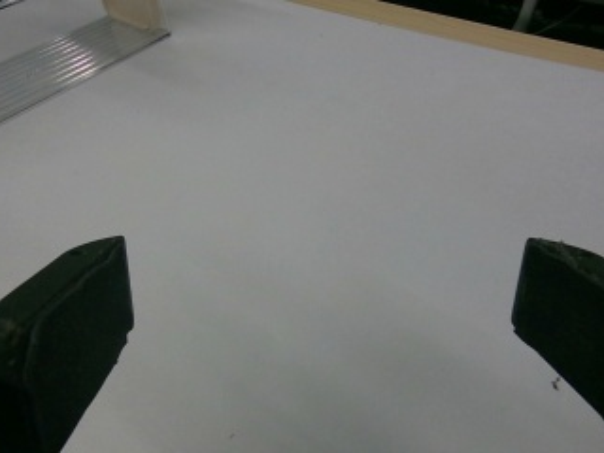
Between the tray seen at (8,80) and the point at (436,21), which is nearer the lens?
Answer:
tray seen at (8,80)
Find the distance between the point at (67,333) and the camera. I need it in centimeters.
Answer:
6.1
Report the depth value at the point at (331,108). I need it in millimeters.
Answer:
304
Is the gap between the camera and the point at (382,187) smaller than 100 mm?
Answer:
Nope.
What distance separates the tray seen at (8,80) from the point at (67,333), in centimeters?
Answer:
38.2
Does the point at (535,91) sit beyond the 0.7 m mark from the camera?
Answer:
Nope.
